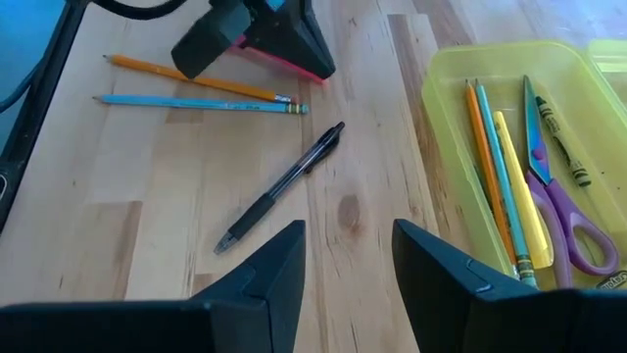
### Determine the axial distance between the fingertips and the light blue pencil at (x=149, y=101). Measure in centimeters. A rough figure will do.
Only counting the approach direction, the light blue pencil at (x=149, y=101) is forward of the fingertip plane by 18 centimeters.

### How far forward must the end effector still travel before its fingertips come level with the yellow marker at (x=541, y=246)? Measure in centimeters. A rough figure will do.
The gripper's remaining advance to be level with the yellow marker at (x=541, y=246) is 8 centimeters.

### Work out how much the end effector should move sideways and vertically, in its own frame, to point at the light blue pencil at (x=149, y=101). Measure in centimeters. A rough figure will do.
The in-plane displacement from the gripper axis to the light blue pencil at (x=149, y=101) amounts to 16 centimeters left and 2 centimeters up.

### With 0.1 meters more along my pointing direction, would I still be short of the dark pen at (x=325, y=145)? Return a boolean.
True

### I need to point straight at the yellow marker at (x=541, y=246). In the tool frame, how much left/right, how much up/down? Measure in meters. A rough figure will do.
To line the gripper up with the yellow marker at (x=541, y=246) in its own frame, it should move 0.14 meters right and 0.06 meters down.

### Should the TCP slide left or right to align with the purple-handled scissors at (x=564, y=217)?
Relative to my fingers, the purple-handled scissors at (x=564, y=217) is on my right.

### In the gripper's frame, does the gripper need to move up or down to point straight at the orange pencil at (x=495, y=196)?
For pointing at the orange pencil at (x=495, y=196), the required vertical shift in the gripper frame is down.

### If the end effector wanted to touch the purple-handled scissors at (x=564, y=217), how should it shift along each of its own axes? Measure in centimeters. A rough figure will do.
Measured from the fingertips in the gripper's frame, the purple-handled scissors at (x=564, y=217) lies 17 centimeters right, 5 centimeters down and 11 centimeters forward.

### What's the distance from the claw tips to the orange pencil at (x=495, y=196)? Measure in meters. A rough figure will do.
The gap between the jaw tips and the orange pencil at (x=495, y=196) is about 0.18 meters.

